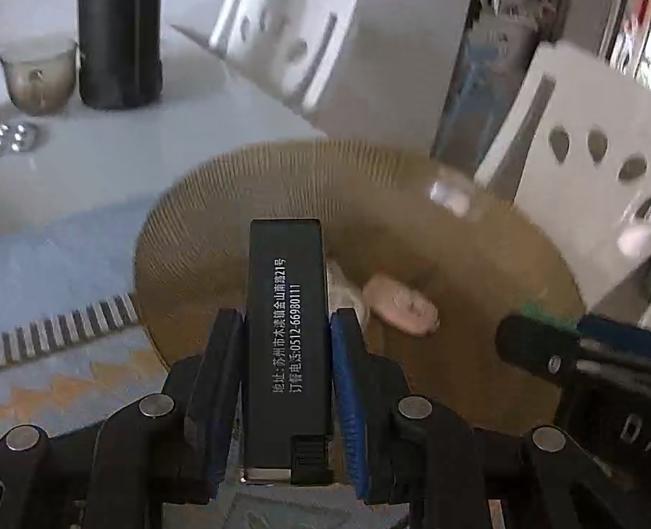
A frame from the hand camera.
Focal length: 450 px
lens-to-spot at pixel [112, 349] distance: 24.8 cm
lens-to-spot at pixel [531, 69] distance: 57.8 cm
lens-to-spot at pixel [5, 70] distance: 38.5 cm
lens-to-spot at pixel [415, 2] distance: 122.4 cm
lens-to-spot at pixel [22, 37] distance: 64.0 cm
